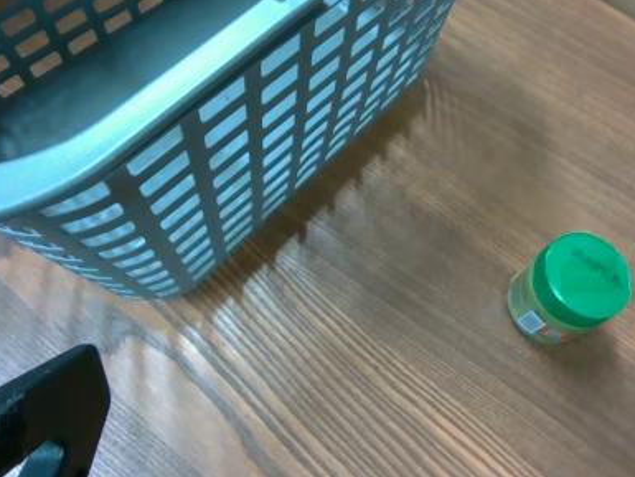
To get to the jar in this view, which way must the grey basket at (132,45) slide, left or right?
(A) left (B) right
(B)
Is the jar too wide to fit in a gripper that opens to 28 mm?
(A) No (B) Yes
(B)
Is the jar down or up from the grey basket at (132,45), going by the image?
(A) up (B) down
(B)
